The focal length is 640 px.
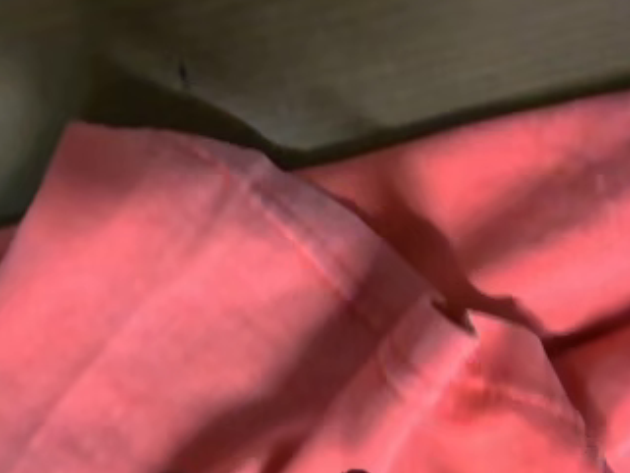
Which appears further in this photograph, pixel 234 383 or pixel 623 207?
pixel 623 207

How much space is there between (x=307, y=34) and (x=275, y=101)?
1.9cm

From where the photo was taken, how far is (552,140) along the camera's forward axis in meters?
0.191

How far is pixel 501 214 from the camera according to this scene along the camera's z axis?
0.626 ft

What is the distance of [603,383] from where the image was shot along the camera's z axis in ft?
0.633

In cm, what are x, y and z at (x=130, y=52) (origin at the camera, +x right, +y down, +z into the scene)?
(-4.8, -4.8, 16.6)

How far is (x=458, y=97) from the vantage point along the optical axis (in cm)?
18.6

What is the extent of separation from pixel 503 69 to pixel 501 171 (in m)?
0.028

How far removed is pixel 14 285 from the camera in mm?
151

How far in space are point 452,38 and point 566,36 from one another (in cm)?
3.4

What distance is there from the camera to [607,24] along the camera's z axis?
19.0cm

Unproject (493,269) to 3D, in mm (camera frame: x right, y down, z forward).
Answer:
(51, 10, 189)

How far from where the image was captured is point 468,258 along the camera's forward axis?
189mm

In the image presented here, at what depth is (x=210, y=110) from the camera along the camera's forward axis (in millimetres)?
173

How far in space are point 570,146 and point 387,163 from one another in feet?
0.178

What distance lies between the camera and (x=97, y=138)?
15.5 cm

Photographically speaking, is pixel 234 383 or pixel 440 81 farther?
pixel 440 81

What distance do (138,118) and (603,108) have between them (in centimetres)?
13.2

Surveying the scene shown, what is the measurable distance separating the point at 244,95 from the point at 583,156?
0.100m

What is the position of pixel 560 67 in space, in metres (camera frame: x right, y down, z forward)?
(0.069, -0.048, 0.190)

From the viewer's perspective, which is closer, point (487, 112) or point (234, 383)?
point (234, 383)
